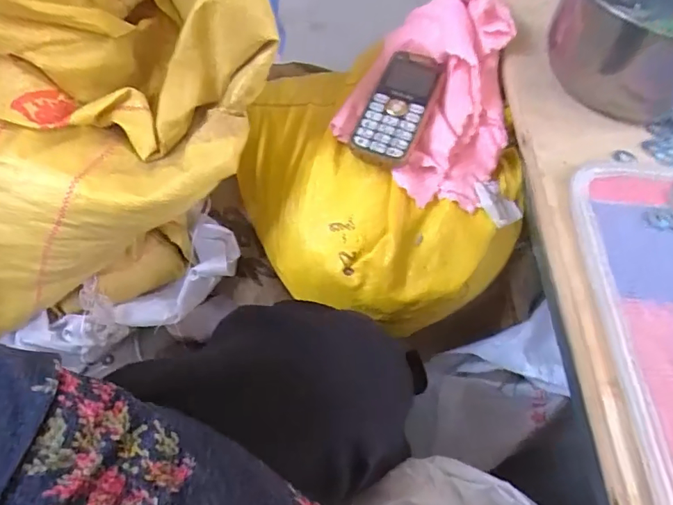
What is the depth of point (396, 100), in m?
0.470
